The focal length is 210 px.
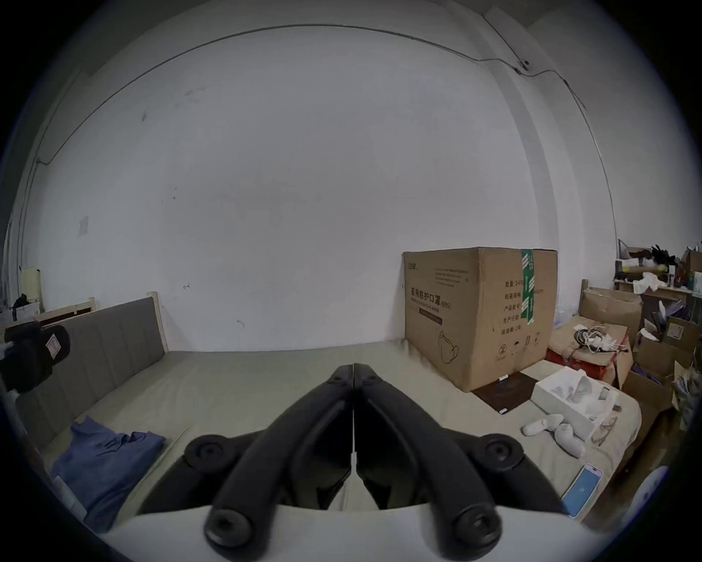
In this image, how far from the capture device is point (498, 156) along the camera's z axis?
1138 mm

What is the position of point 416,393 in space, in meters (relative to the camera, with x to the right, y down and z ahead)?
(0.226, 0.388, 0.631)

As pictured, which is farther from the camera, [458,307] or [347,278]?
[347,278]

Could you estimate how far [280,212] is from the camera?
100.6cm

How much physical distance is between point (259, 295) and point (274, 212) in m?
0.445

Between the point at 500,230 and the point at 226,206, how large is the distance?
69.27 inches

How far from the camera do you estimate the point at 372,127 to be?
39.94 inches

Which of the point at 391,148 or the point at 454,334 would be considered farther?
the point at 391,148

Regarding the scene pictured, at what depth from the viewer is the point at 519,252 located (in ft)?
1.853

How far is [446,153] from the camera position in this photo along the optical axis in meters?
1.088

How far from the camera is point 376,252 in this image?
3.621 ft

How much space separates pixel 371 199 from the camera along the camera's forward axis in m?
1.067

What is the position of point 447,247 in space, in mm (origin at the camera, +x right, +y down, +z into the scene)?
(580, -207, 1154)

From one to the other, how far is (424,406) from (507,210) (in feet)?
4.751

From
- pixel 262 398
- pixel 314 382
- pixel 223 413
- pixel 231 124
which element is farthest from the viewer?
pixel 231 124

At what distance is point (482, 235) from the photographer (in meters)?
1.179

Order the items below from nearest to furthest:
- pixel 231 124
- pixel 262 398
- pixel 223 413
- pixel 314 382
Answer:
1. pixel 223 413
2. pixel 262 398
3. pixel 314 382
4. pixel 231 124

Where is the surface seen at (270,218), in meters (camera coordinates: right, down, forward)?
(-0.421, -0.327, 1.002)

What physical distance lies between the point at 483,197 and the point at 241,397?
1.729 metres

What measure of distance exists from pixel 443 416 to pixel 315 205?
1065mm

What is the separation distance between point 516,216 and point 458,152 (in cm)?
66.6

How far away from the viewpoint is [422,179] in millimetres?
1090

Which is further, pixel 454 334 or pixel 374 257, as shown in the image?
pixel 374 257
